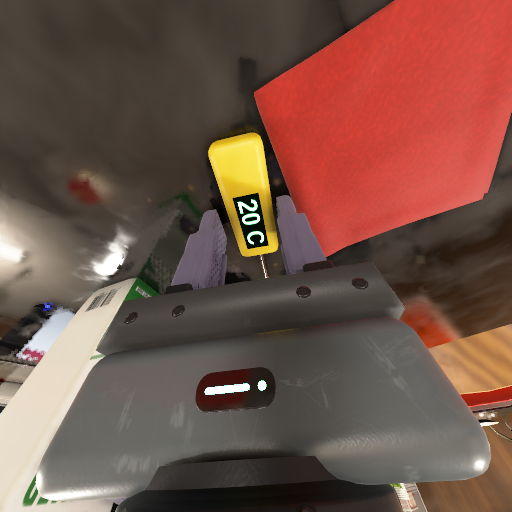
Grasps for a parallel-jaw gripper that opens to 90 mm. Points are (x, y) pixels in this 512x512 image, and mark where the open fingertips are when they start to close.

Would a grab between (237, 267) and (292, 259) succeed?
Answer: No

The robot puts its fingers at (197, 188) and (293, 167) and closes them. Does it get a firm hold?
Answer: Yes

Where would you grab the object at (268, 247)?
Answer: [[215, 209], [286, 194]]

